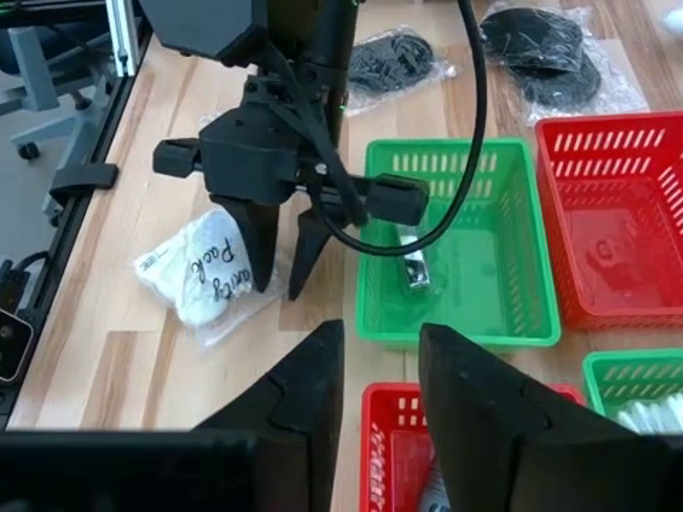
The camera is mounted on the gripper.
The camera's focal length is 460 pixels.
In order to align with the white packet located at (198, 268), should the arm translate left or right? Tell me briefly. Left, I think.
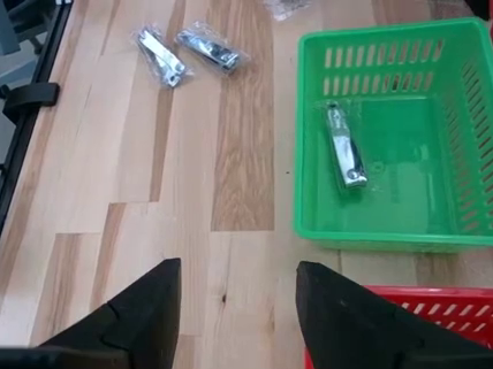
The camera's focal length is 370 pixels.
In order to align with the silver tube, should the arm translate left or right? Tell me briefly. Right, I think.
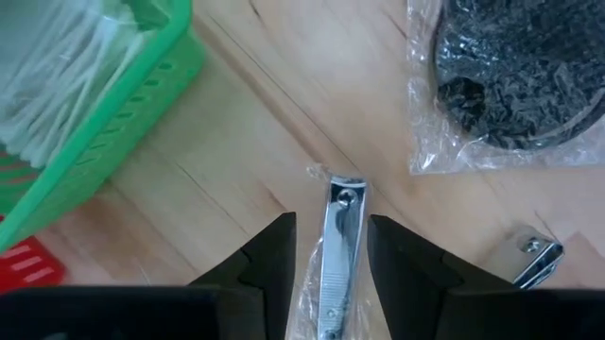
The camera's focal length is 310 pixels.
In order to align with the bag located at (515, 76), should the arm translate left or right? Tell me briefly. Right, I think.
